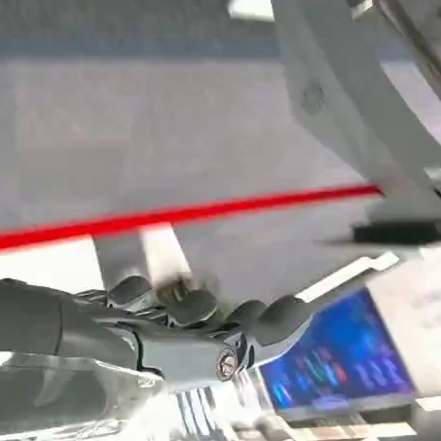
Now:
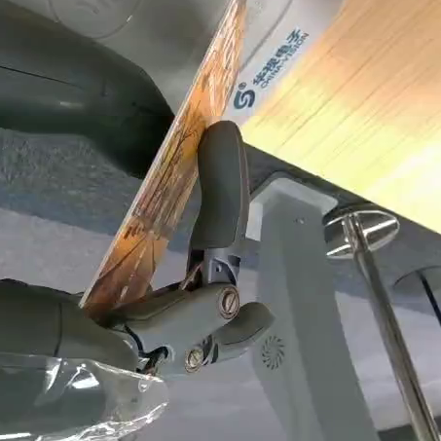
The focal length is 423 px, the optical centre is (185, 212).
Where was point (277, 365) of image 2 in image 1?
[321, 109]
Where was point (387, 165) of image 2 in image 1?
out of view
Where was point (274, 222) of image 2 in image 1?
out of view
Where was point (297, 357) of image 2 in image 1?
[338, 87]
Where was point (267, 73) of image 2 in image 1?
out of view
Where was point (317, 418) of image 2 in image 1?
[371, 128]
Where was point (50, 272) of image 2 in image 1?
[78, 125]
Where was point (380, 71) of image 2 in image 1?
out of view
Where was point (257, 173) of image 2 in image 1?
out of view
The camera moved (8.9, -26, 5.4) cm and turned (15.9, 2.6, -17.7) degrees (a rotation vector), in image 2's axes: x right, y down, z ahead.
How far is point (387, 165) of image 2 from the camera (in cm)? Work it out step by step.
Same point in image 1: out of view, so can't triangulate
Depth ≈ 23.2 cm
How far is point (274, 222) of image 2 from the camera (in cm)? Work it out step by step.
Same point in image 1: out of view, so can't triangulate
Depth ≈ 130.9 cm
